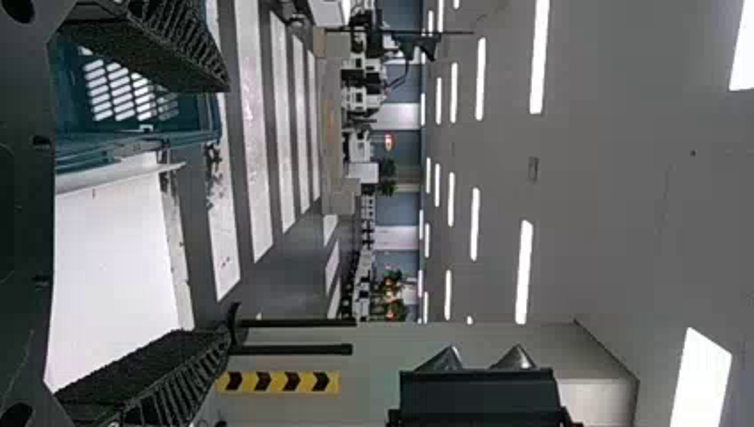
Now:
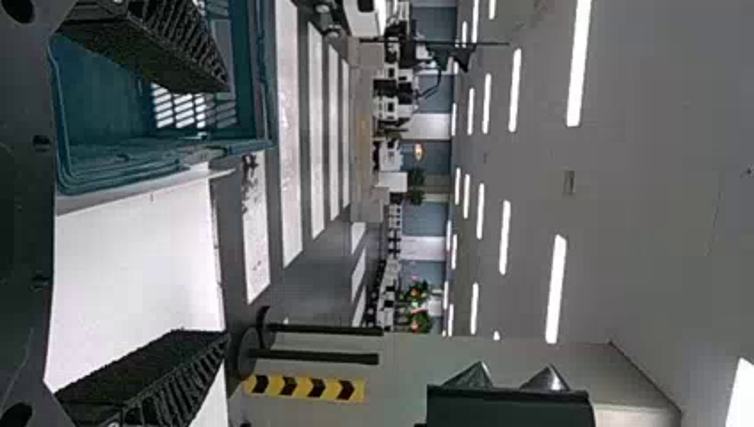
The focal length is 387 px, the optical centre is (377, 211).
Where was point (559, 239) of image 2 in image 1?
[526, 224]
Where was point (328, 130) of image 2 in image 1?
[295, 122]
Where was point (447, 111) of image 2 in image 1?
[415, 101]
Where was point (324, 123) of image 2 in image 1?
[291, 115]
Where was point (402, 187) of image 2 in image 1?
[373, 178]
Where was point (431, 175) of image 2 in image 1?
[402, 165]
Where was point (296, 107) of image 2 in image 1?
[260, 99]
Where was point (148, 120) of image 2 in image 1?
[83, 113]
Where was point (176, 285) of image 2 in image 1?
[127, 283]
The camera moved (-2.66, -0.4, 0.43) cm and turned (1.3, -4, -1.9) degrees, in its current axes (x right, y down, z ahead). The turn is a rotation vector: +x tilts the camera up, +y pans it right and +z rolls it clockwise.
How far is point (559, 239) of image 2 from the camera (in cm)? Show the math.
Same point in image 1: (526, 224)
Lens distortion: small
Without the rotation = (526, 224) rotated by (-1.3, 4, 1.9) degrees = (557, 239)
Shift in x = 557 - 559 = -2 px, too small to triangulate
Estimated depth ~ 410.6 cm
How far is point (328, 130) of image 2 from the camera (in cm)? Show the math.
Same point in image 1: (295, 122)
Lens distortion: small
Without the rotation = (295, 122) rotated by (-1.3, 4, 1.9) degrees = (326, 130)
Shift in x = 326 - 328 = -2 px, too small to triangulate
Estimated depth ~ 477.8 cm
